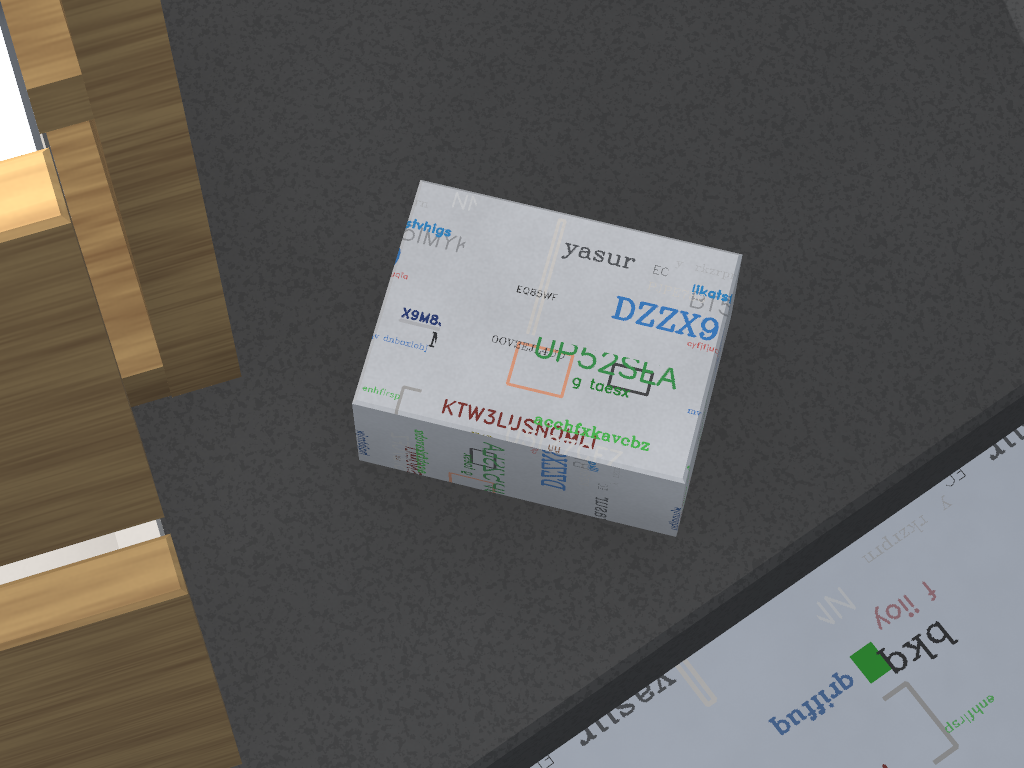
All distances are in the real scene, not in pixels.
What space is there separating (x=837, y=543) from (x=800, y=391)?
3.8 centimetres

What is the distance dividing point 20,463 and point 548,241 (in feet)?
0.703

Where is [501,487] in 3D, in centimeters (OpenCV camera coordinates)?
(-0.2, 2.4, 63.3)

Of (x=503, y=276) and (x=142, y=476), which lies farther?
(x=503, y=276)

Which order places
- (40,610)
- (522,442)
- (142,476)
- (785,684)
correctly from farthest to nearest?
(785,684)
(522,442)
(40,610)
(142,476)

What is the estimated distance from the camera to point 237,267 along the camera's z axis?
2.167ft

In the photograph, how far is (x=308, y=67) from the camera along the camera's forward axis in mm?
682

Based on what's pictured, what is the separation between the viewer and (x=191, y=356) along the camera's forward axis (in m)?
0.631

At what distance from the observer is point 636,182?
0.670 meters

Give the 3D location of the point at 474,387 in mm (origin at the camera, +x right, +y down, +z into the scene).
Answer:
(-8, 1, 610)

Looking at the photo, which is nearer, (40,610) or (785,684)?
(40,610)

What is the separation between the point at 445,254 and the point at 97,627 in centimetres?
16.2

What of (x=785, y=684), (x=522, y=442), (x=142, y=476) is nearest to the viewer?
(x=142, y=476)

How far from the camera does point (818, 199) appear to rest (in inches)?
26.32

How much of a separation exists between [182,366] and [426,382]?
6.2cm

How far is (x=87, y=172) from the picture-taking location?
65.2cm

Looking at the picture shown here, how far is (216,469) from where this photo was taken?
64.0 cm

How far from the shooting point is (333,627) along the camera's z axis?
625mm

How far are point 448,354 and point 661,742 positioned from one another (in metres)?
0.946

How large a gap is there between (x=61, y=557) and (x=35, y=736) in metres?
0.083

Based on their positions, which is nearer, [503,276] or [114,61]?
[114,61]

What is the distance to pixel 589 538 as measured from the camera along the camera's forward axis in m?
0.634

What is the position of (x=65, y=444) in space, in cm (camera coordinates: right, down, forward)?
(-7.0, 0.9, 43.2)
